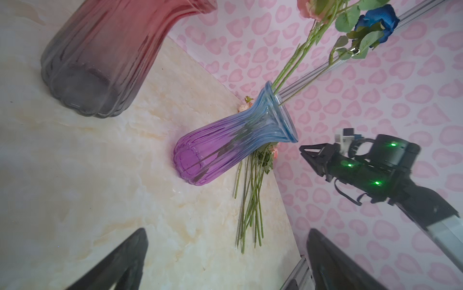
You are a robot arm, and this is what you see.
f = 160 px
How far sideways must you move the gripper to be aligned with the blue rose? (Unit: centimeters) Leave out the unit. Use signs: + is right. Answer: 29.0
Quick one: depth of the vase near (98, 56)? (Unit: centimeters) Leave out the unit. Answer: 17.6
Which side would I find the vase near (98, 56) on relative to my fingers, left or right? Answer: left
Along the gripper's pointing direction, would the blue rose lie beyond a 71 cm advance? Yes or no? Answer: No
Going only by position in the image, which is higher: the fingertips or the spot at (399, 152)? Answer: The spot at (399, 152)
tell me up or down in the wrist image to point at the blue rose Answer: up
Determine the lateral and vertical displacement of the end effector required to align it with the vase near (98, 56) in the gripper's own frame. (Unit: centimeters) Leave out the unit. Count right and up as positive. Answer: [-13.5, 8.9]
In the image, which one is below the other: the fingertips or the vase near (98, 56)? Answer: The fingertips
